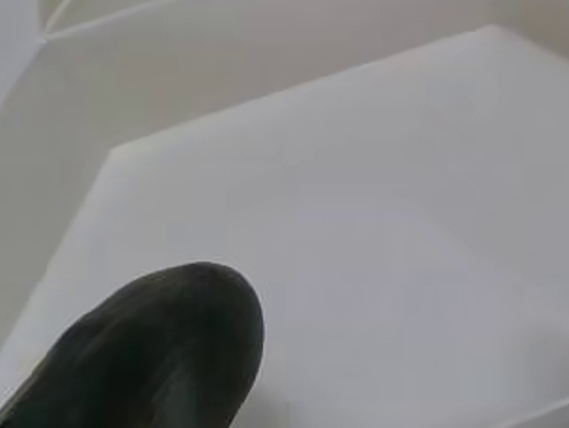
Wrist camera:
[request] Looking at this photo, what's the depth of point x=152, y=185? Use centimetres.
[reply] 17.3
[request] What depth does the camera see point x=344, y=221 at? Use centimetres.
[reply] 15.5
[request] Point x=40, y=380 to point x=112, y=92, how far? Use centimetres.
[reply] 10.2
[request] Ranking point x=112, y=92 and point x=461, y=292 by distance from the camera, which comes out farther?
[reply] point x=112, y=92
